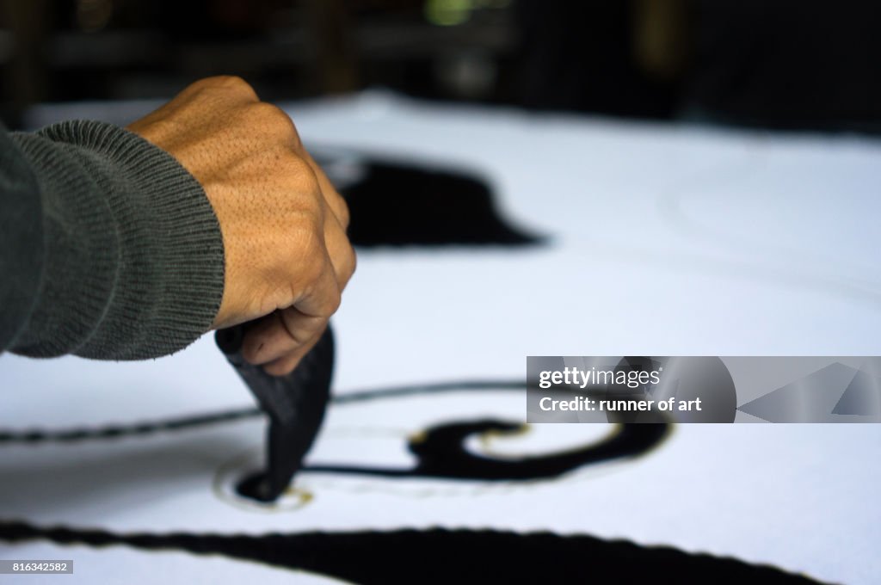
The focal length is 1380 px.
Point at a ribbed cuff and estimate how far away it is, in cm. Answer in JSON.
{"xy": [142, 248], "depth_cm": 50.0}
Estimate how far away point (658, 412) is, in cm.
70.7
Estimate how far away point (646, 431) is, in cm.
68.5
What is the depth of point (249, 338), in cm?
57.0
